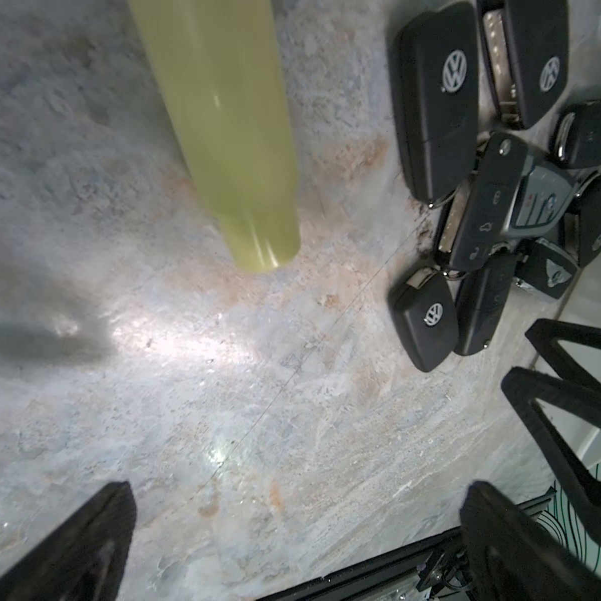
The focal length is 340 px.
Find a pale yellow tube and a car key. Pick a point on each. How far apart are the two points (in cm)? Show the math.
Pale yellow tube: pixel (209, 40), depth ≈ 7.2 cm
Car key: pixel (596, 123), depth ≈ 18.5 cm
Difference in the image plane ≈ 18.9 cm
Depth difference = 18.5 - 7.2 = 11.3 cm
Distance = √(difference in the image plane² + depth difference²) = √(18.9² + 11.3²) = 22.0 cm
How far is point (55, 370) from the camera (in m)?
0.11
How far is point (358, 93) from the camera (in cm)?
12.5
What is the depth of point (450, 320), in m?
0.19
